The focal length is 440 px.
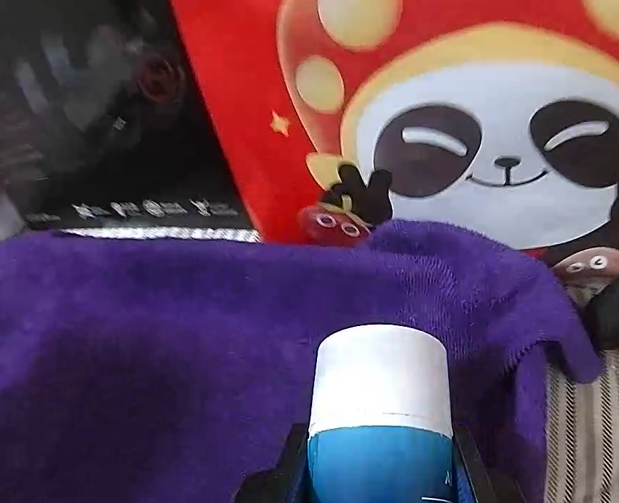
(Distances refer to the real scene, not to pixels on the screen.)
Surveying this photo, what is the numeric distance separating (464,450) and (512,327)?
2.23 inches

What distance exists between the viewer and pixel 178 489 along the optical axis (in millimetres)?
150

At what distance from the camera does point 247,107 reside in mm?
163

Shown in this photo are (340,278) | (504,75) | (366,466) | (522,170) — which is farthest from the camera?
(340,278)

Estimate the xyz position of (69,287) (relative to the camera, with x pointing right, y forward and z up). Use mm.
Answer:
(-137, 223, -15)

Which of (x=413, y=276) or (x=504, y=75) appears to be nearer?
(x=504, y=75)

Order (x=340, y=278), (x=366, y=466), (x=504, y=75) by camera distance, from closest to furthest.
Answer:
(x=366, y=466), (x=504, y=75), (x=340, y=278)

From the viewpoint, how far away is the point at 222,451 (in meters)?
0.16

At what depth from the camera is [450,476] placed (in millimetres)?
88

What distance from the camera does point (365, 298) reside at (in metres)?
0.16

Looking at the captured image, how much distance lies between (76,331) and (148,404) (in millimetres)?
73

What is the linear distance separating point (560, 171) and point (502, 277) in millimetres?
45

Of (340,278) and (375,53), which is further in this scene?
(340,278)

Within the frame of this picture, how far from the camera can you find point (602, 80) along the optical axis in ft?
0.35

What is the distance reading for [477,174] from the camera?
14.7cm

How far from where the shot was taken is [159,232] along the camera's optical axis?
0.847 feet

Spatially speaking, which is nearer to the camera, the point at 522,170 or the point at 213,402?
the point at 522,170

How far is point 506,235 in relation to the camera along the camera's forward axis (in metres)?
0.16

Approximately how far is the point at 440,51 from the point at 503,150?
0.04 metres

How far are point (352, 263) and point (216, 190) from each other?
0.315 ft

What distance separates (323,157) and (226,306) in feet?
0.25

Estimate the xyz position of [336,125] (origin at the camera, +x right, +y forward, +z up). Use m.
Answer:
(0.009, 0.153, 0.045)

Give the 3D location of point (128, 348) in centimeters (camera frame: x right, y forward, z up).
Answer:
(-9.1, 20.0, -4.4)
